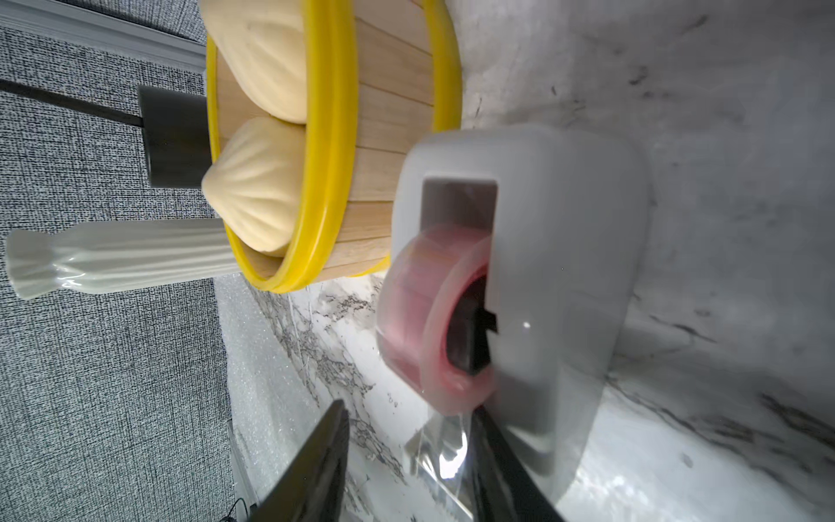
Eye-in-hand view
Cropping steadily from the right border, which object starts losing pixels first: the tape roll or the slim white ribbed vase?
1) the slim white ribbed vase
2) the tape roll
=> 2)
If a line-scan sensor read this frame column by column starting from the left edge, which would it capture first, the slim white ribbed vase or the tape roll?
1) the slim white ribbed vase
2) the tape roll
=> 1)
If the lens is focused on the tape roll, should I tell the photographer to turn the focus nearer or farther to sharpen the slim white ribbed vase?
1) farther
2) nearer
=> 1)
